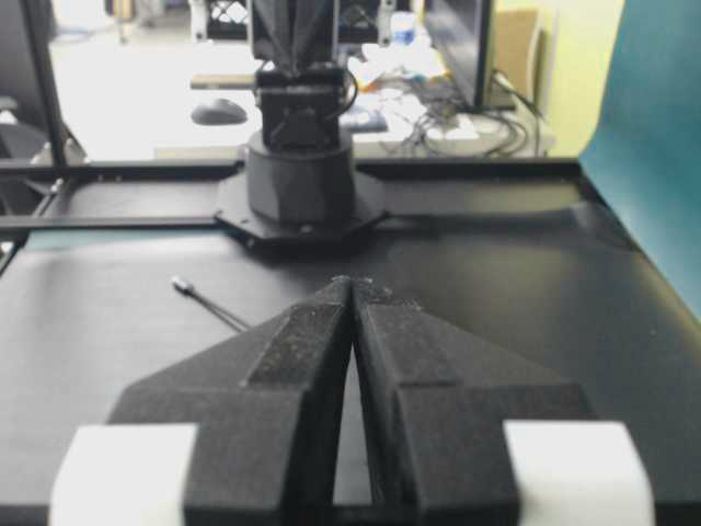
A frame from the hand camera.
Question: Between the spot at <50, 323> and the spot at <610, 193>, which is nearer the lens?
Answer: the spot at <50, 323>

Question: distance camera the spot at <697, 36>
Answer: 0.514 metres

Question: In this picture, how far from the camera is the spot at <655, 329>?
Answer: 0.500 metres

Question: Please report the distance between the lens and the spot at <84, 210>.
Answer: 0.646 metres

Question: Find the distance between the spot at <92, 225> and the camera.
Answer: 0.599 metres

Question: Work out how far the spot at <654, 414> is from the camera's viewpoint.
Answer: 0.421 metres

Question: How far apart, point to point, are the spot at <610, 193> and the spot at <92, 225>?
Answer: 0.468 metres

